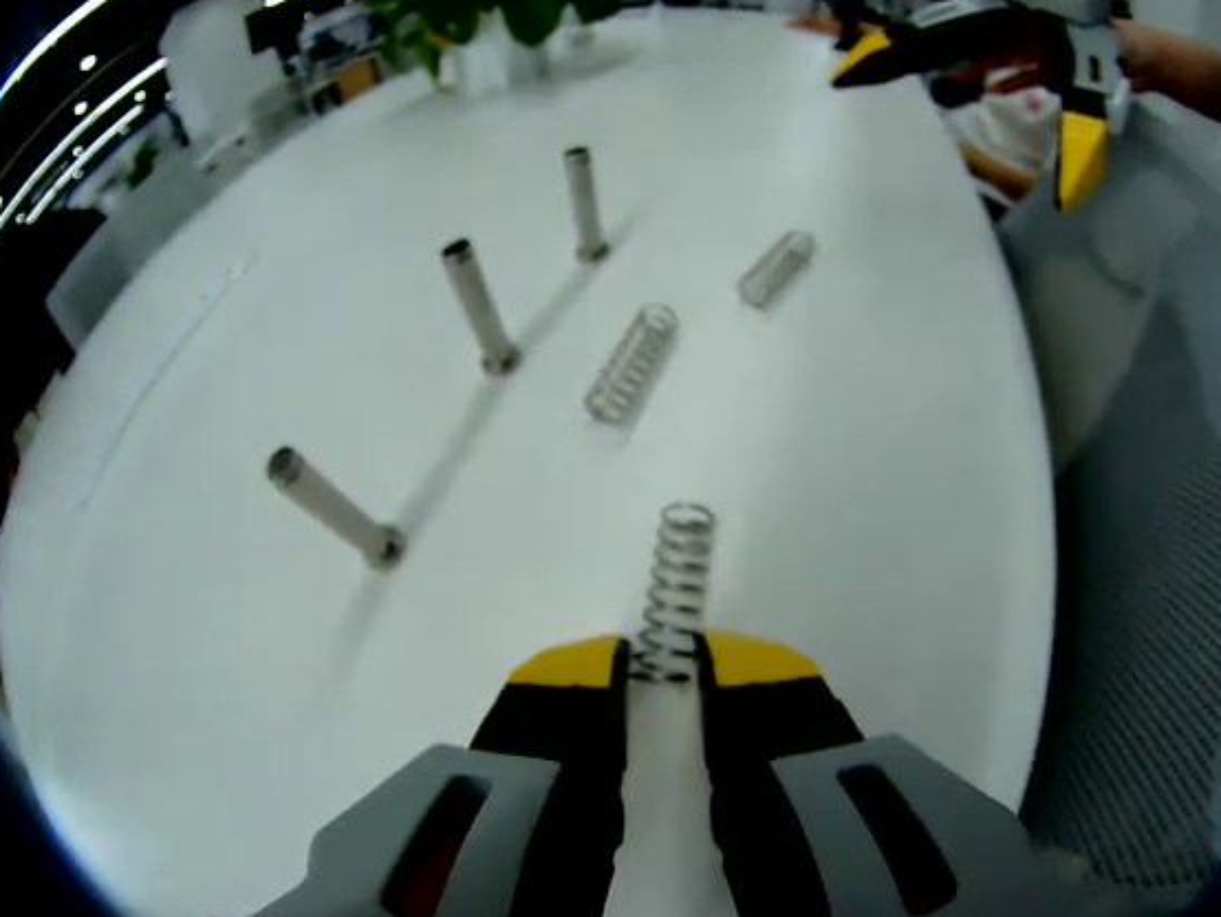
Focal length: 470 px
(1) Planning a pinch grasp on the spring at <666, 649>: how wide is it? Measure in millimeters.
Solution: 16 mm wide.
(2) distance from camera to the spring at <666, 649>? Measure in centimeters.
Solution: The depth is 11.8 cm.
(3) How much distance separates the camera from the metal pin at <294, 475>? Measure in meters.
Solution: Depth: 0.092 m.
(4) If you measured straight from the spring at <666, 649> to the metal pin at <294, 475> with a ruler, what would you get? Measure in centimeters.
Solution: It comes to 10.9 cm.
